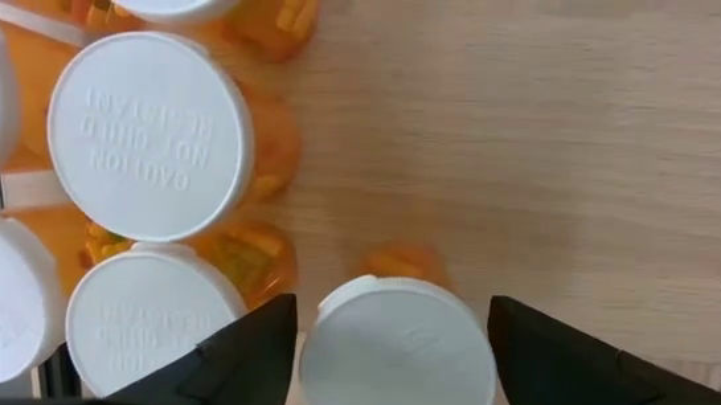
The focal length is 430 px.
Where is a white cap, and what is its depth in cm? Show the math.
Position in the image: (152, 136)
Edge pixels: (129, 34), (171, 240)
Size in pixels = √((171 − 129)² + (240 − 34)²) = 210 px
Physical size ≈ 4.0 cm
Distance from the camera = focal length × physical size / size in pixels = 430 × 4.0 / 210 = 8.2 cm
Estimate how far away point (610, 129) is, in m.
0.135
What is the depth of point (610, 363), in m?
0.069
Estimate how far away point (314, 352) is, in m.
0.091
